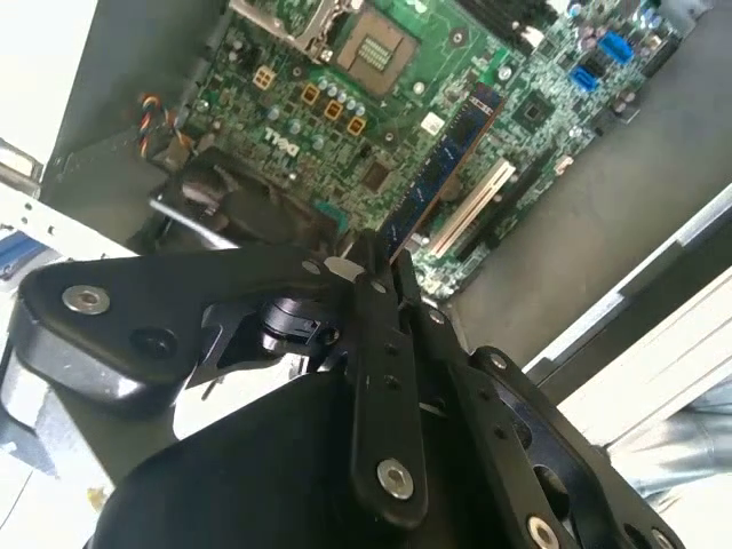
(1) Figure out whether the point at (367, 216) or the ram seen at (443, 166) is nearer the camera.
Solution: ram seen at (443, 166)
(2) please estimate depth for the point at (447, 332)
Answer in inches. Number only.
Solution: 4.7
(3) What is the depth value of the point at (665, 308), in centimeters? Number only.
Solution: 20.0
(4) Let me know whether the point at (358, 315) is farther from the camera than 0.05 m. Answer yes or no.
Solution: Yes.
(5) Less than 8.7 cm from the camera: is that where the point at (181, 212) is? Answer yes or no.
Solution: No.
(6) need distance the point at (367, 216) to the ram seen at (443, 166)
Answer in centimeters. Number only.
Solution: 20.5
